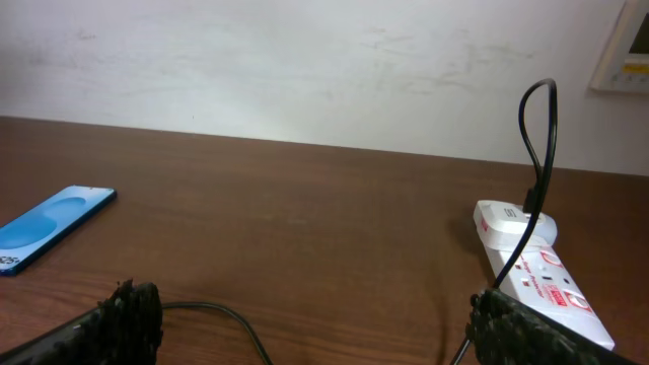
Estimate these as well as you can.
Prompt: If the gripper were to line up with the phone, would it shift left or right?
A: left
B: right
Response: A

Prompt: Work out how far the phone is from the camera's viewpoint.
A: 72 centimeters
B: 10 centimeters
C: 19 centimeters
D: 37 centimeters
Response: D

